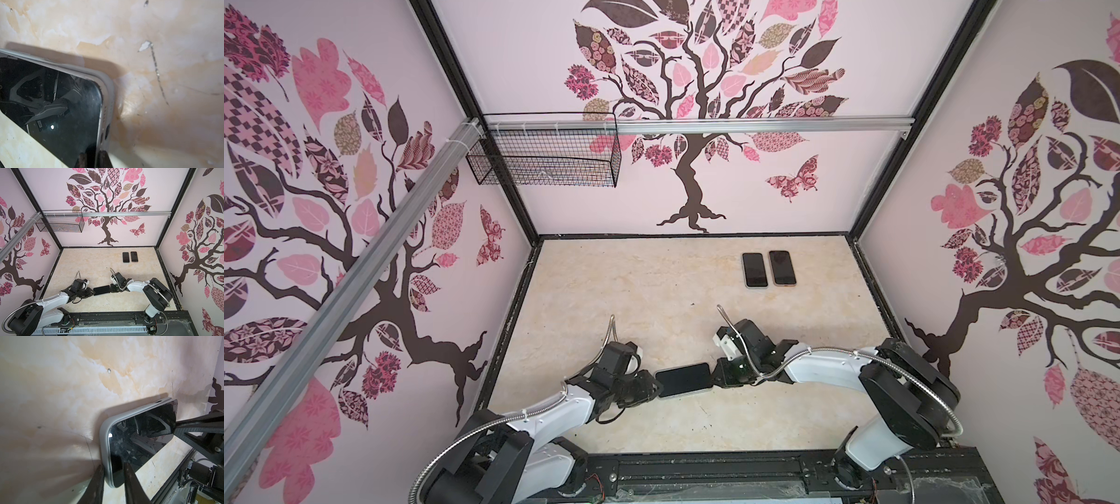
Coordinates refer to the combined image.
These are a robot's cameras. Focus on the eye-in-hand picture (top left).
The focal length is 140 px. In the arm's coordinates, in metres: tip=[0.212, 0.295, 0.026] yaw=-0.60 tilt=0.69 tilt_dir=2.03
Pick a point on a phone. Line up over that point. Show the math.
Phone: pixel (63, 112)
Going straight down, the gripper lands at: (90, 159)
Gap right in the image ≈ -0.025 m
Gap up in the image ≈ 0.025 m
Image right, in the arm's axes = (cos(yaw), sin(yaw)) = (cos(-0.60), sin(-0.60)) = (0.825, -0.565)
Image up, in the arm's axes = (-sin(yaw), cos(yaw)) = (0.565, 0.825)
Move = gap right × image right + gap up × image up = -0.025 × (0.825, -0.565) + 0.025 × (0.565, 0.825) = (-0.007, 0.035) m
Target = tip + move = (0.212, 0.295) + (-0.007, 0.035) = (0.205, 0.330) m
Length of the move = √((-0.007)² + 0.035²) = 0.036 m
Lined up before moving (within 0.02 m)? 0.036 ≥ 0.02, so no
